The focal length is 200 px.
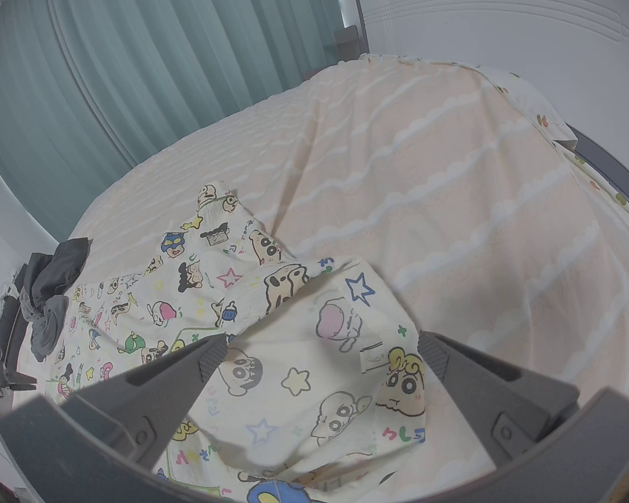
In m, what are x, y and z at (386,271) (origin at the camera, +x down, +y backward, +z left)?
(0.018, -0.176, -0.064)

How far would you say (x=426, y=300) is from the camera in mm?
152

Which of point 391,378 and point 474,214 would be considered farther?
point 474,214

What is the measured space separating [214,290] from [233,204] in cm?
15.7

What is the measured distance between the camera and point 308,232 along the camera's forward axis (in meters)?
0.234

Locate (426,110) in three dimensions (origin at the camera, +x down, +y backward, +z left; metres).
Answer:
(-0.182, -0.209, -0.148)

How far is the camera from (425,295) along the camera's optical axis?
153 mm

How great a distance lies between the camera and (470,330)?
0.416 ft

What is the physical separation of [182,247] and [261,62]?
52.55 inches

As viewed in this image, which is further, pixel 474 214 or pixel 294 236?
pixel 294 236

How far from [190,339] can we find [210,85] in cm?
146.6

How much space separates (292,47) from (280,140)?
1.175m

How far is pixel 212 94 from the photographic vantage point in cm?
100.1

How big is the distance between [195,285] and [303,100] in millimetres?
559

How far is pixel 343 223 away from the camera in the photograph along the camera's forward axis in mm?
223

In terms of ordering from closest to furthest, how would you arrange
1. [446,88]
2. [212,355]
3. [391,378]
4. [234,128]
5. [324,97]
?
[212,355], [391,378], [446,88], [324,97], [234,128]

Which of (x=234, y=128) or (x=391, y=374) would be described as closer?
(x=391, y=374)

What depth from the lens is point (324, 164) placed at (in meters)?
0.292

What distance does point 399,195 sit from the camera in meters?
0.209

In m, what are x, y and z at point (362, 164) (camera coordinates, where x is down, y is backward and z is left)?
(-0.116, -0.255, -0.064)

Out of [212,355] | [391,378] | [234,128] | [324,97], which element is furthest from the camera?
[234,128]

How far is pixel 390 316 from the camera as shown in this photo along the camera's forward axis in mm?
140

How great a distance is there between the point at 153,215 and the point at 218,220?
0.258m
